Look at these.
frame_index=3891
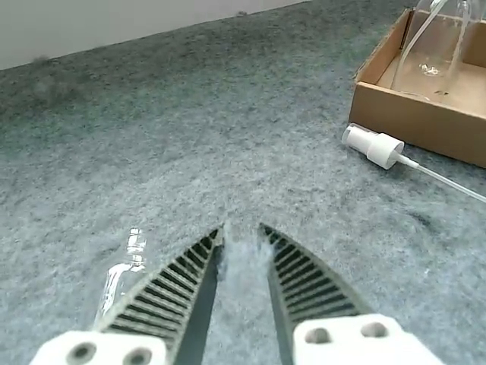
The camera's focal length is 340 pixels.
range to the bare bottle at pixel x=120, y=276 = 0.214 m.
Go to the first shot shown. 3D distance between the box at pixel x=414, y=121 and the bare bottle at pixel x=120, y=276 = 0.237 m.
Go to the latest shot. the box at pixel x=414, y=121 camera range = 0.264 m.
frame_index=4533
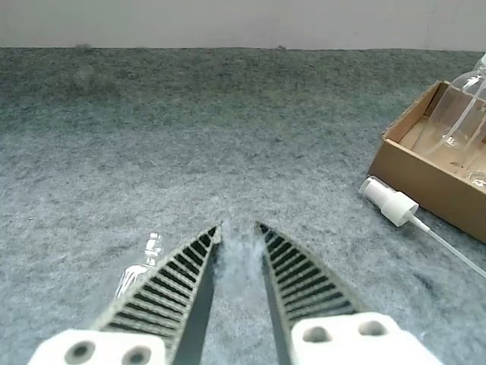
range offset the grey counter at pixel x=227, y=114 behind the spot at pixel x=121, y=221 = 0.124 m.
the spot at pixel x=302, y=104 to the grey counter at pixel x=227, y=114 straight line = 0.100 m.
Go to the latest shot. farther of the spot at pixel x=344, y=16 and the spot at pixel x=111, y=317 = The spot at pixel x=344, y=16.
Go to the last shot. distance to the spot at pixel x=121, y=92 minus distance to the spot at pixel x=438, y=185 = 0.107 m.
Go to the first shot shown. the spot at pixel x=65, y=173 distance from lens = 0.281 m.
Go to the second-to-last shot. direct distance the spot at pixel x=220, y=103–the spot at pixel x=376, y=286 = 0.219 m.
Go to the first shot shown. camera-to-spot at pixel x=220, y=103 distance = 0.339 m.
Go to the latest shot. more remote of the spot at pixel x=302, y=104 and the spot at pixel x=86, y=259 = The spot at pixel x=302, y=104.
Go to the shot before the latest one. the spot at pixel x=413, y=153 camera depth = 0.276 m.
